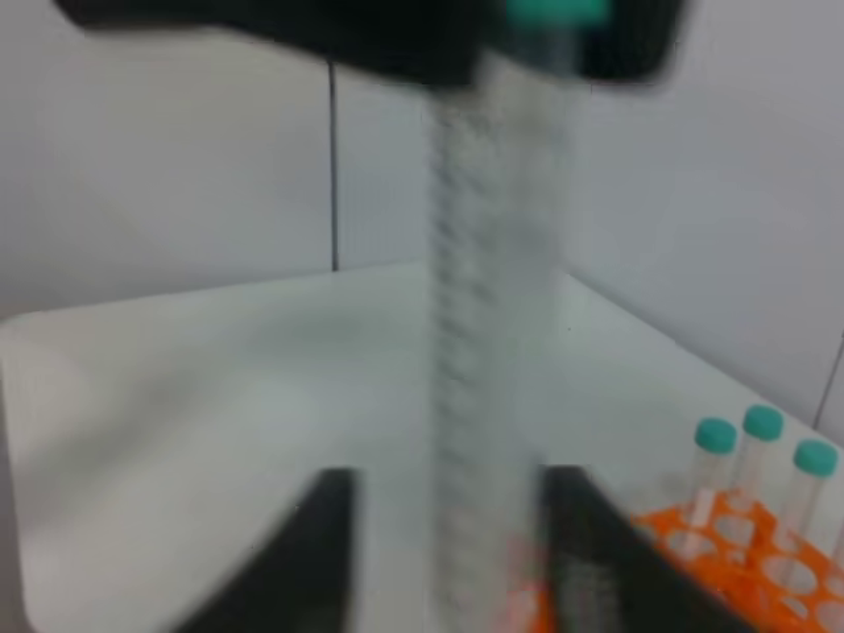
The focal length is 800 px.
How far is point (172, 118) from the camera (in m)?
0.757
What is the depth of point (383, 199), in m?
0.879
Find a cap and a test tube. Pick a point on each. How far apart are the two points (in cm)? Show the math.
Cap: at (716, 434), depth ~ 44.5 cm
Test tube: at (815, 458), depth ~ 43.6 cm
Offset across the image ~ 5.1 cm
Depth offset = 44.5 - 43.6 = 0.9 cm
Total distance = sqrt(offset across the image**2 + depth offset**2) = sqrt(5.1**2 + 0.9**2) = 5.2 cm
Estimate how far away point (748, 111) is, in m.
0.725
